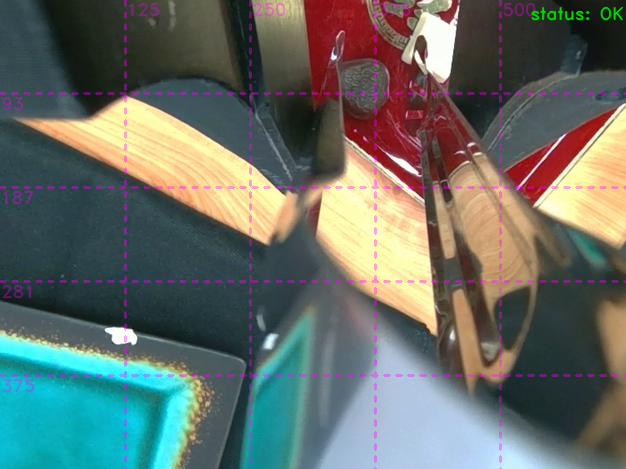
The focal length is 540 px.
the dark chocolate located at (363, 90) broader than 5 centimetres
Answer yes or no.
no
